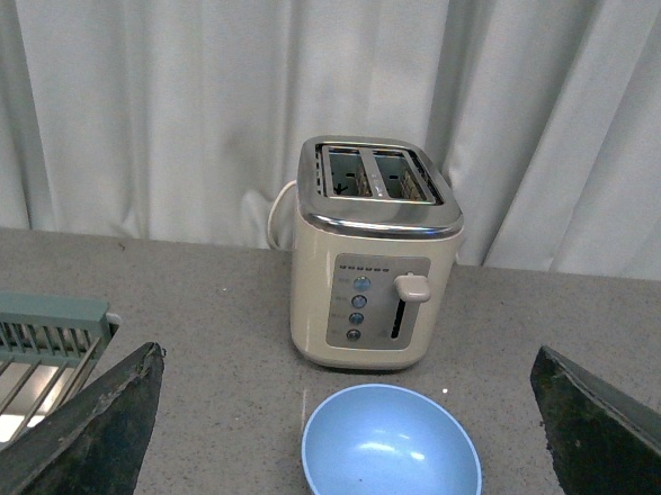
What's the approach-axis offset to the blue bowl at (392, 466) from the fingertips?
17.4 cm.
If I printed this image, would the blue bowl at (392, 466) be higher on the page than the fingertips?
No.
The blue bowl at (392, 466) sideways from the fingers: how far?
Right: 7.0 cm.
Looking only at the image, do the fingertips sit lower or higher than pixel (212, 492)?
Higher.
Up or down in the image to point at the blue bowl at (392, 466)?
Down.
